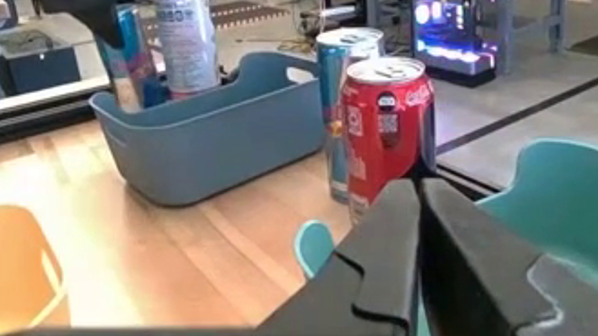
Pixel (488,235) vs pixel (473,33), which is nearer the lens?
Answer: Pixel (488,235).
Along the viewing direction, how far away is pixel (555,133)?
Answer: It's about 8 feet away.
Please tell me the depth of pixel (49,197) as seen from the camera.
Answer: About 2 feet from the camera.
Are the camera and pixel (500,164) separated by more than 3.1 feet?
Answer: yes
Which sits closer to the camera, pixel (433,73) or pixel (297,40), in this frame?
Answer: Pixel (433,73) is in front.
